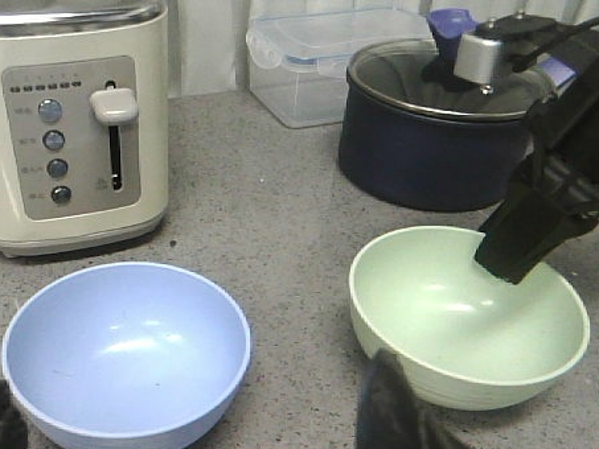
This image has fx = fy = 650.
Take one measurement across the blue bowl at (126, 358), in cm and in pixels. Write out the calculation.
Physical size ~ 12.9 cm
Opposite edges: (1, 362), (250, 362)
Size in the image = 250 - 1 = 249 px
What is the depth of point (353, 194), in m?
0.578
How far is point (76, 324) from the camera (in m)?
0.396
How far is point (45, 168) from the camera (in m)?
0.434
